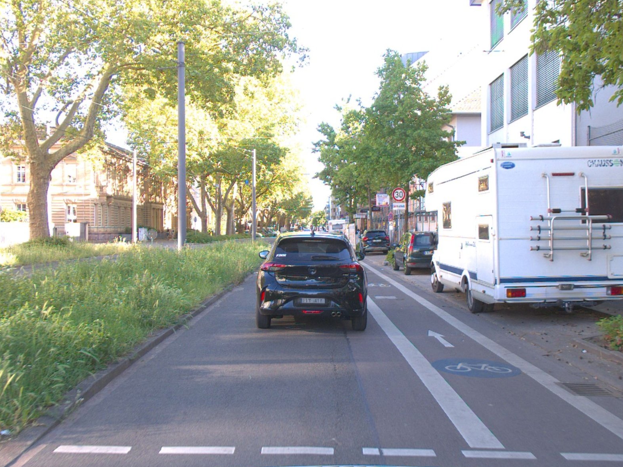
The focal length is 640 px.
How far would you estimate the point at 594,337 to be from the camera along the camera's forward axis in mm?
9522

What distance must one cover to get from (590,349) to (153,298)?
20.3 ft

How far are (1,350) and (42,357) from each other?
1.18ft

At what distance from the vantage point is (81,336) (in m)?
6.45

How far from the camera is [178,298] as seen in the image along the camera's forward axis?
1059 cm

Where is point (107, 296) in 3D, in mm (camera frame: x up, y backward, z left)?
(-942, -10085, 3177)

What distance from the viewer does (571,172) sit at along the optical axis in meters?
10.2

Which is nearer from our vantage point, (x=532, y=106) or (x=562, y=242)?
(x=562, y=242)

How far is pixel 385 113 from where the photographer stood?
1127 inches

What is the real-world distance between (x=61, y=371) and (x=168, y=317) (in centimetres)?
372

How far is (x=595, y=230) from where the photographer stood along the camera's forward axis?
33.5ft

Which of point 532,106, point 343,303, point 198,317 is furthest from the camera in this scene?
point 532,106

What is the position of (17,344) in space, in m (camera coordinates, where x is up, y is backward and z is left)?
(-0.93, -5.74, 2.60)

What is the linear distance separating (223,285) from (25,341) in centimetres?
1021

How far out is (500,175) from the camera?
1025 centimetres

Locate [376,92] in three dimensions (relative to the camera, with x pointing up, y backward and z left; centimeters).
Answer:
(629, -2985, -305)

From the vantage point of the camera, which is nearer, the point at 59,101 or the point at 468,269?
the point at 468,269

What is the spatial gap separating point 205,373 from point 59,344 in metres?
1.55

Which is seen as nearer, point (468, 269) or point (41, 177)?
point (468, 269)

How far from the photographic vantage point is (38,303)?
27.6ft

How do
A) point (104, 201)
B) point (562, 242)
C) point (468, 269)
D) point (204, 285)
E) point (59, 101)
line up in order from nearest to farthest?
1. point (562, 242)
2. point (468, 269)
3. point (204, 285)
4. point (59, 101)
5. point (104, 201)

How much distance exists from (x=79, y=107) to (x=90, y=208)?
1499 inches

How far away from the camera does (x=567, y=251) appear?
10.0 meters
